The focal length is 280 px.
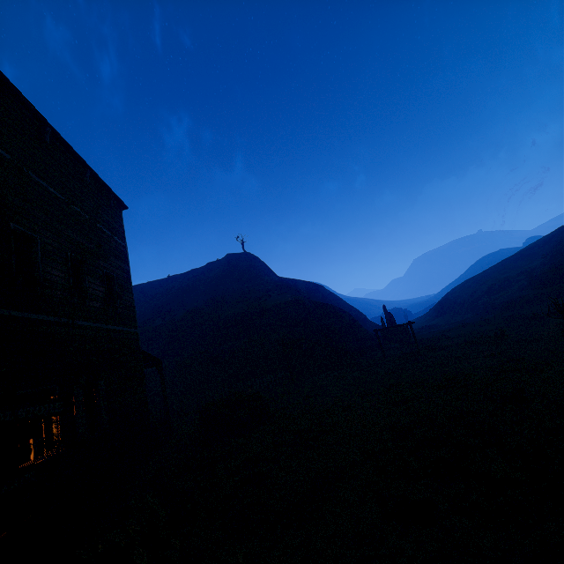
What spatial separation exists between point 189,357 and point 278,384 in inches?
355

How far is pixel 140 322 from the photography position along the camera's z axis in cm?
3822

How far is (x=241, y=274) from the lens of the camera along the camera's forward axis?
47531 mm

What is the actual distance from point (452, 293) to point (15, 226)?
61.2 metres

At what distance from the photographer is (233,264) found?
5141cm

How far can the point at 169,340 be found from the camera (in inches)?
1191

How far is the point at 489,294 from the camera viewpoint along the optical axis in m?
38.2

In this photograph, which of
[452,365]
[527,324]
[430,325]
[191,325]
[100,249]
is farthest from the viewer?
[430,325]

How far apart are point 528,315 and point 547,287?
203 inches

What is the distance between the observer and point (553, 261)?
30578mm

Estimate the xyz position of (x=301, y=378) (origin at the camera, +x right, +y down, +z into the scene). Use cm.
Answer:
(138, 671, 1961)

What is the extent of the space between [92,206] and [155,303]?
117ft

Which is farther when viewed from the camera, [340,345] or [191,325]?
[191,325]

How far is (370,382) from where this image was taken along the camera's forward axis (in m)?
13.9

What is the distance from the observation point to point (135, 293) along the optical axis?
5384cm

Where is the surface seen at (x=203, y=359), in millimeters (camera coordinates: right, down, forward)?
(-6328, 6257, 22625)

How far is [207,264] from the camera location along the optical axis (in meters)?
54.1

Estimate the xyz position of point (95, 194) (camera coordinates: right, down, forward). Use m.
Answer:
(-7.44, -3.50, 11.26)

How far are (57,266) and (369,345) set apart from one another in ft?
79.2

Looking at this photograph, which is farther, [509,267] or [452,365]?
[509,267]

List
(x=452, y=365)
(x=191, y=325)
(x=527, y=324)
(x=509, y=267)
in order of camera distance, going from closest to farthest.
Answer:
1. (x=452, y=365)
2. (x=527, y=324)
3. (x=191, y=325)
4. (x=509, y=267)

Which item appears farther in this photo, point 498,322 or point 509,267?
point 509,267

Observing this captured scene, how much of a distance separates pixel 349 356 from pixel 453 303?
32.6 metres
